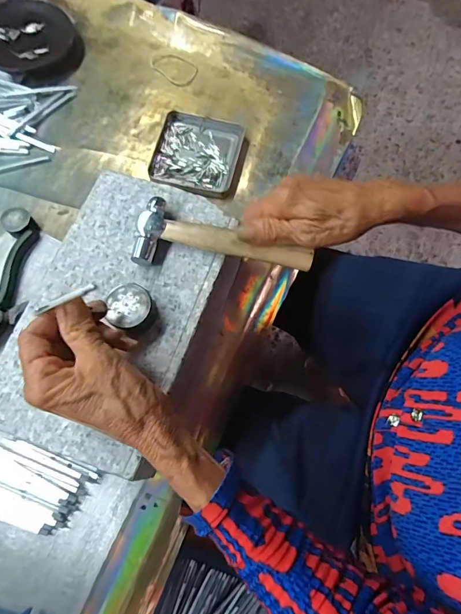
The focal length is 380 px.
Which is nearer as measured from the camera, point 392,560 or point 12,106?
point 392,560

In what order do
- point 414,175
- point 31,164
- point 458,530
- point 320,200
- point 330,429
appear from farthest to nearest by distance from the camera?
point 414,175 → point 31,164 → point 330,429 → point 320,200 → point 458,530

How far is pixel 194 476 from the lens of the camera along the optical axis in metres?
0.240

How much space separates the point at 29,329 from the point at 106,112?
36.2 cm

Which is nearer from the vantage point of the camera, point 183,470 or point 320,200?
point 183,470

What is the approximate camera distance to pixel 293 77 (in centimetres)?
50.9

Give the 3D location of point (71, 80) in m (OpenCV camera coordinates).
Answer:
(-0.199, -0.285, 0.529)

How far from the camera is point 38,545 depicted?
340 mm

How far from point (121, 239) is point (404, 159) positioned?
103.1 cm

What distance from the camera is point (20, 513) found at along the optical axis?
1.135 ft

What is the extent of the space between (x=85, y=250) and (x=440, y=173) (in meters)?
1.069

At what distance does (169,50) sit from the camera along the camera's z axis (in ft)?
1.751

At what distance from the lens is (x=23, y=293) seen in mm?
426

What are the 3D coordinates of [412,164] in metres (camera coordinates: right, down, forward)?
(0.529, -0.406, 1.101)

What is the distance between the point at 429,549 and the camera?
9.71 inches

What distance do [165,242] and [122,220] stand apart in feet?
0.164

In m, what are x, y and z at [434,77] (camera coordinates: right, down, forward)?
(0.635, -0.704, 1.194)

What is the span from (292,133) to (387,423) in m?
0.355

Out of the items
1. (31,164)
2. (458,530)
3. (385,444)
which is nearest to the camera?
(458,530)

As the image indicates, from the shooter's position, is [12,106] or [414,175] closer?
[12,106]

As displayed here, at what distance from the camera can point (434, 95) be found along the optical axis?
1.163 meters

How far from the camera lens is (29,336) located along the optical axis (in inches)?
10.11

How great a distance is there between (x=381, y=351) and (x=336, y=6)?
4.592 feet
